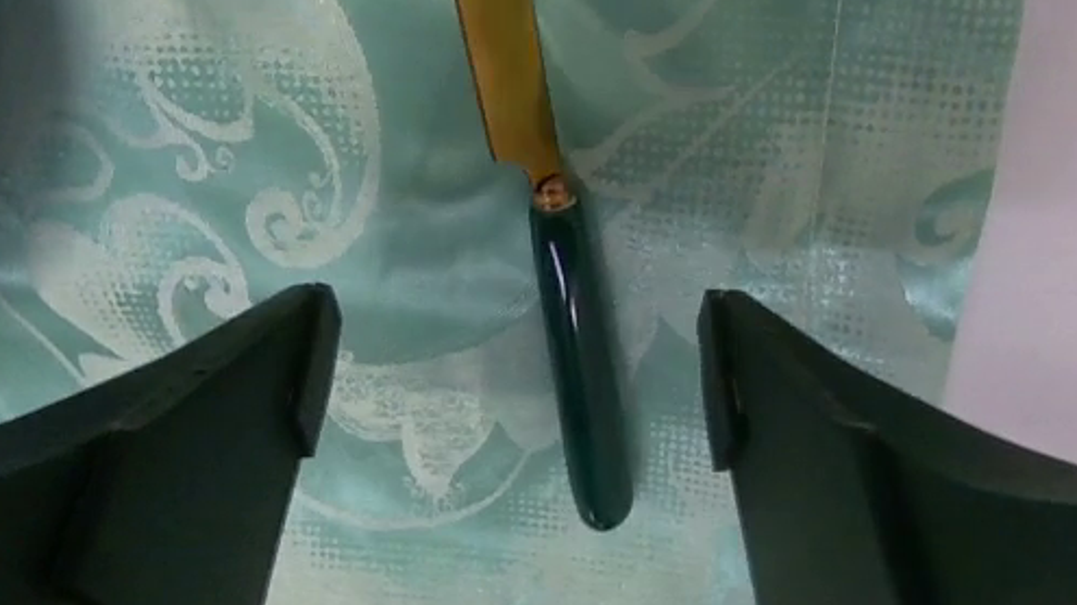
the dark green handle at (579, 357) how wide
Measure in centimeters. 1.2 cm
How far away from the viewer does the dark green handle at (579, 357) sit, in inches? 6.7 in
